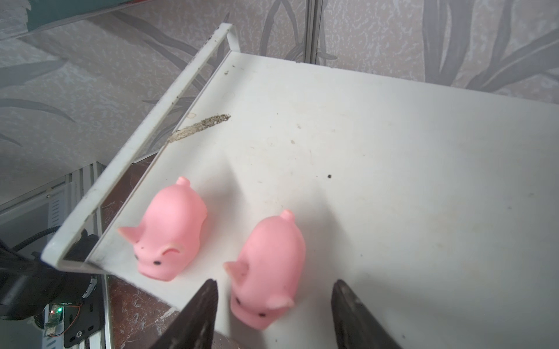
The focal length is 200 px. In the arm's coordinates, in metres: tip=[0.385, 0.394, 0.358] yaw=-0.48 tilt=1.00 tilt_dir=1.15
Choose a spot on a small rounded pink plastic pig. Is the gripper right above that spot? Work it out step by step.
Small rounded pink plastic pig: pixel (164, 239)
Spot straight below the gripper: (270, 288)
Error right in the image ~ -0.049 m
Error up in the image ~ 0.018 m
Image right, in the arm's axes = (cos(yaw), sin(yaw)) = (cos(-0.48), sin(-0.48)) = (0.887, -0.462)
Image up, in the arm's axes = (-sin(yaw), cos(yaw)) = (0.462, 0.887)
Move = error right * image right + error up * image up = -0.049 * (0.887, -0.462) + 0.018 * (0.462, 0.887) = (-0.035, 0.039) m
New position = tip + move = (0.385, 0.394) + (-0.035, 0.039) = (0.350, 0.433) m
Length of the move = sqrt((-0.035)**2 + 0.039**2) = 0.052 m
Lined up (within 0.02 m)? 0.052 >= 0.02, so no
